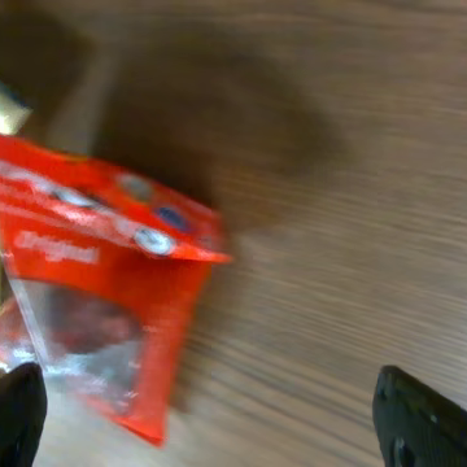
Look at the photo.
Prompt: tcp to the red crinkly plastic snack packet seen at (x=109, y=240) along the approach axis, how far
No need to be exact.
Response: around 8 centimeters

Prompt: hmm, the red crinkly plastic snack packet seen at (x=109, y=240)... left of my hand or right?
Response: left

